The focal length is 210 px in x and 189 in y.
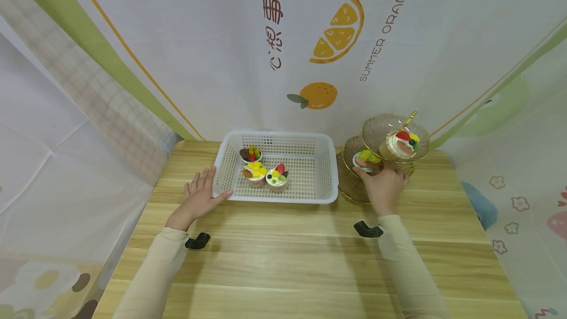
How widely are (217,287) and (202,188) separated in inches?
10.64

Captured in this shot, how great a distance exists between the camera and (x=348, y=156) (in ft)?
2.00

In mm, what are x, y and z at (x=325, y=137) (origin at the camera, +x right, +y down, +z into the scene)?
(123, -81, 674)

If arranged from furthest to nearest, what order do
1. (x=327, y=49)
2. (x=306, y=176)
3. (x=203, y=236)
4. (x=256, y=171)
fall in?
(x=306, y=176) > (x=256, y=171) > (x=203, y=236) > (x=327, y=49)

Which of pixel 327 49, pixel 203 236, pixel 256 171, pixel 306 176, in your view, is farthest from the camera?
pixel 306 176

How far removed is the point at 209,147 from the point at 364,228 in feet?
1.95

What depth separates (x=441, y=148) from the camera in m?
0.74

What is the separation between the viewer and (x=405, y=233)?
1.437 ft

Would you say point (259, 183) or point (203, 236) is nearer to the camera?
point (203, 236)

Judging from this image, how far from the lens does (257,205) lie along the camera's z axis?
64.7 cm

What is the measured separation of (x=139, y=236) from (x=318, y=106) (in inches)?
24.94

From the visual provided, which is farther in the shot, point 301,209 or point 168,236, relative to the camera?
point 301,209

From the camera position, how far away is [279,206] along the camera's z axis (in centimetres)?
64.8

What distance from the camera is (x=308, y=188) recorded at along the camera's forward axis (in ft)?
2.20

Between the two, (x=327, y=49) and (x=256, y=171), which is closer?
(x=327, y=49)

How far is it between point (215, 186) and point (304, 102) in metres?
0.35

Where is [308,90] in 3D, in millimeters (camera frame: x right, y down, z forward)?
(52, -190, 513)

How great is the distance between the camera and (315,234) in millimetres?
593

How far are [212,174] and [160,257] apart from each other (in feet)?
0.79

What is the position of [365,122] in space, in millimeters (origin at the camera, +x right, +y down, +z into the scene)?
(197, -104, 528)

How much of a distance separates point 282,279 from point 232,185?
0.32 metres

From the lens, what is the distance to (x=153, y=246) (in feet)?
1.35

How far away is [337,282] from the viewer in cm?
52.0
